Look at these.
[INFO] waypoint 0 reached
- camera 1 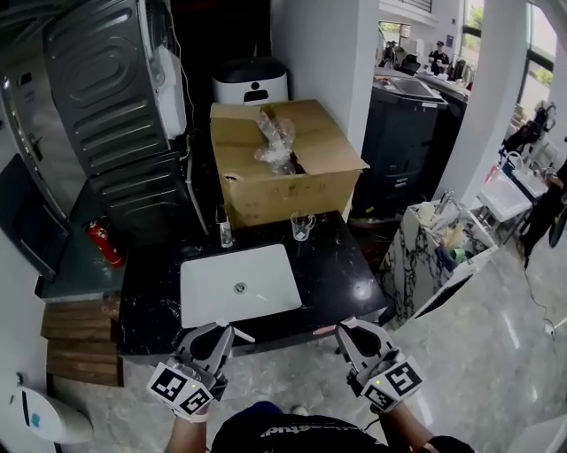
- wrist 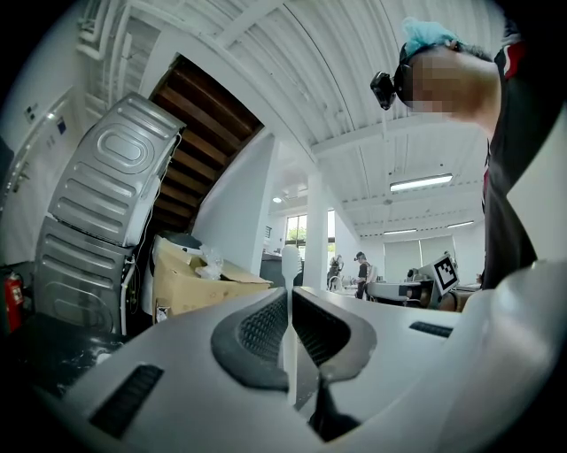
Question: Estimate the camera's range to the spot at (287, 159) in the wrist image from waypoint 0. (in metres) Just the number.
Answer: 2.07

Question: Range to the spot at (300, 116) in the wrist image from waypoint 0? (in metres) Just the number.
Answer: 1.42

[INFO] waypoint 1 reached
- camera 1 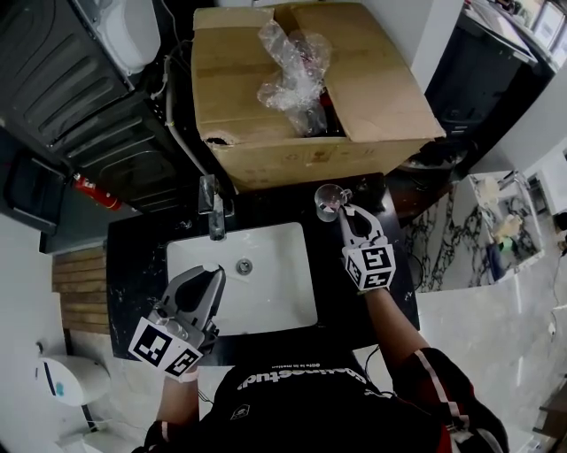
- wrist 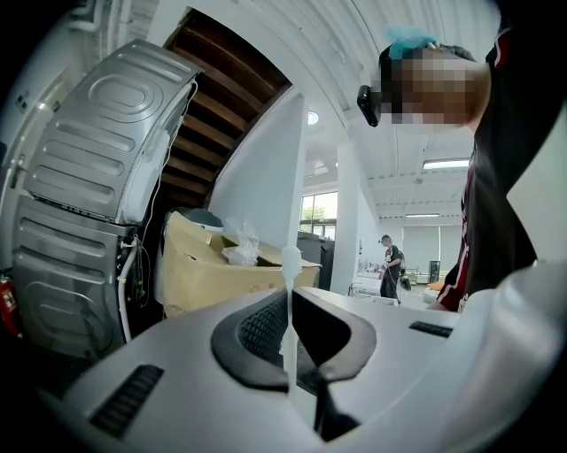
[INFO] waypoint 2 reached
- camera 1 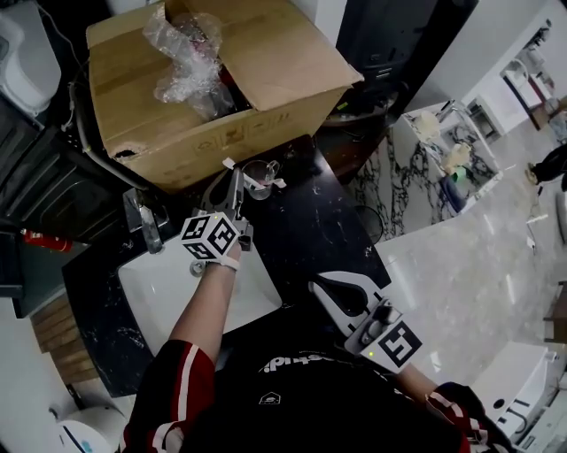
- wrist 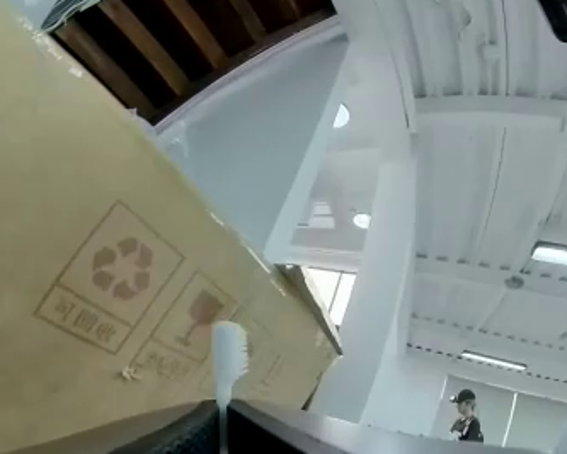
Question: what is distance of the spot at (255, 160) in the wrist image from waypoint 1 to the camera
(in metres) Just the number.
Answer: 1.36

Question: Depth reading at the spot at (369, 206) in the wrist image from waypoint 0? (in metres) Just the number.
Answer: 3.00

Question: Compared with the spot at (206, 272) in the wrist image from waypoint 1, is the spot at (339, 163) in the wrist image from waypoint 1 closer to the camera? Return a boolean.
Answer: False

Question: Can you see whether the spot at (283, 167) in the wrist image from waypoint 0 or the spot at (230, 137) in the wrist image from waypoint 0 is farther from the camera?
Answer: spot at (283, 167) in the wrist image from waypoint 0

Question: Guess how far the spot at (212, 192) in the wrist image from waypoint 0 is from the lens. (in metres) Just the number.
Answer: 2.10

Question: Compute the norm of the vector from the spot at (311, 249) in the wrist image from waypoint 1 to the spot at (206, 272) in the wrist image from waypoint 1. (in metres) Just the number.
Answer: 1.11

